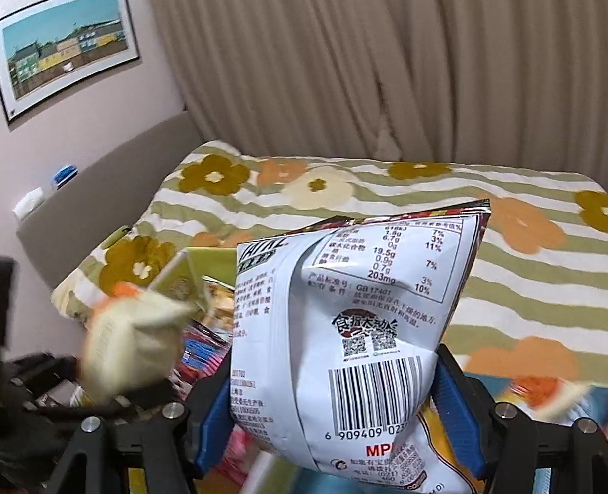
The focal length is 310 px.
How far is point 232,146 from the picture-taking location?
1.535 meters

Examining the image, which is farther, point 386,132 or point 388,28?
point 386,132

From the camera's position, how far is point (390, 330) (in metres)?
0.087

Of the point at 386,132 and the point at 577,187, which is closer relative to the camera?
the point at 577,187

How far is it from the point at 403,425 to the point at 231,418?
5.6 cm

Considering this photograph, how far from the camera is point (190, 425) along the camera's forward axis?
0.068 meters

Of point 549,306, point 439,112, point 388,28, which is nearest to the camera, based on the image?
point 549,306

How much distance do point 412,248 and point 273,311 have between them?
0.045 meters

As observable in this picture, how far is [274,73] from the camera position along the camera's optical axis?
1267 mm

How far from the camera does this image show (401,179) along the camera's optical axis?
1.055 m

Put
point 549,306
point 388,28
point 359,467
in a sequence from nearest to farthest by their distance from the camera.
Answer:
point 359,467 → point 549,306 → point 388,28

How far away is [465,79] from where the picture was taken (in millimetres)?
977

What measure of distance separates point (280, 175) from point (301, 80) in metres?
0.475

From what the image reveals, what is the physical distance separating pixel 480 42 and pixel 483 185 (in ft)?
2.051

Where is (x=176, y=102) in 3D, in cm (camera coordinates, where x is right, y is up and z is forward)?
(-69.3, 77.7, 140.5)

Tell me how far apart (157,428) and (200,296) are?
1.258ft

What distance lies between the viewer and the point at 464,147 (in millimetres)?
1143

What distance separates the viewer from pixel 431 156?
1.214 m

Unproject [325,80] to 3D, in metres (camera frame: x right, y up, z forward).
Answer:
(0.078, 0.750, 1.222)

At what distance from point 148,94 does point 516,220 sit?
1.638m

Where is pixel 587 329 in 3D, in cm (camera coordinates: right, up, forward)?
(59.0, -16.2, 41.1)

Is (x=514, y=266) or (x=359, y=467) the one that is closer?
(x=359, y=467)

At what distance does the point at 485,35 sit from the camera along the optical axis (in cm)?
82.3
